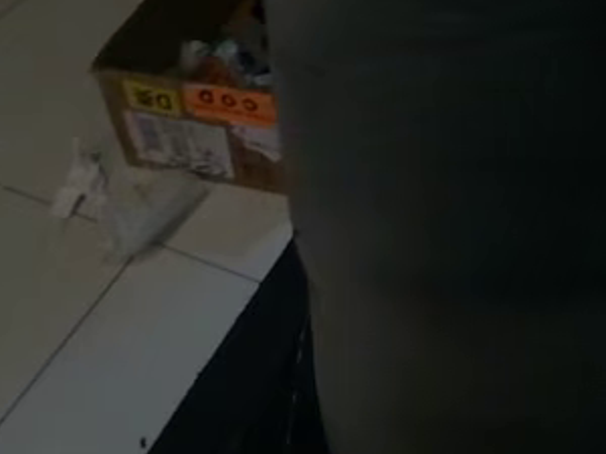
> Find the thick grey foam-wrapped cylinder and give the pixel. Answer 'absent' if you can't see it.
x=510, y=172
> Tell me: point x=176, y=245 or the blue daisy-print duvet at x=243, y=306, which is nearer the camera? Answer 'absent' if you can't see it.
absent
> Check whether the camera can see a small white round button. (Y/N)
N.
